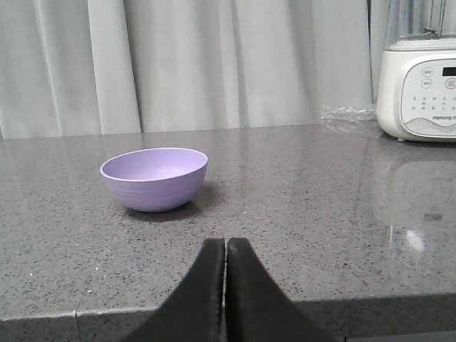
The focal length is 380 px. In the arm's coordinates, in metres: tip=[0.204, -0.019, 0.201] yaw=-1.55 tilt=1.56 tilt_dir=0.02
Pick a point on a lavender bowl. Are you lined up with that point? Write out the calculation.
Lavender bowl: pixel (153, 170)
Spot straight below the gripper: below the image
Offset right in the image ≈ -0.103 m
Offset up in the image ≈ 0.400 m
Image right, in the arm's axes = (cos(yaw), sin(yaw)) = (cos(-1.55), sin(-1.55)) = (0.021, -1.000)
Image up, in the arm's axes = (-sin(yaw), cos(yaw)) = (1.000, 0.021)
Move = offset right × image right + offset up × image up = -0.103 × (0.021, -1.000) + 0.400 × (1.000, 0.021) = (0.398, 0.111) m
Goal = tip + move = (0.204, -0.019) + (0.398, 0.111) = (0.602, 0.092) m
Length of the move = √(0.398² + 0.111²) = 0.413 m
Lined up (within 0.02 m)? 0.413 ≥ 0.02, so no
